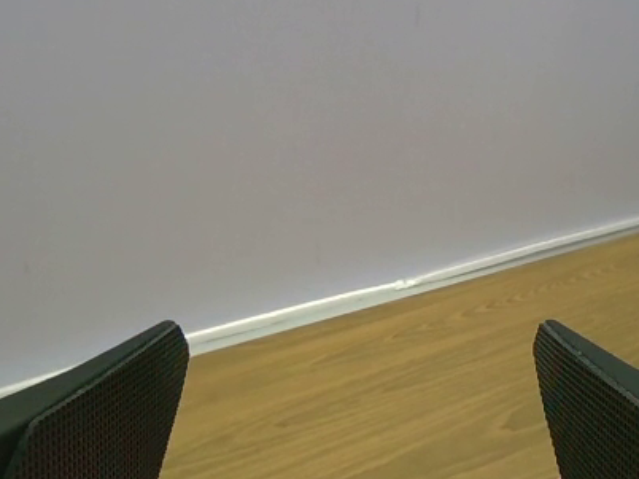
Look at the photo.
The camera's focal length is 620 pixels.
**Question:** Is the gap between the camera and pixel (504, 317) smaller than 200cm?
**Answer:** Yep

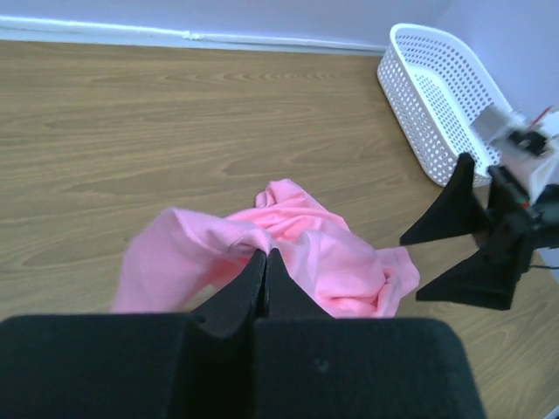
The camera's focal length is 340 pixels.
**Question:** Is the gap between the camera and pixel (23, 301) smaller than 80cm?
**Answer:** Yep

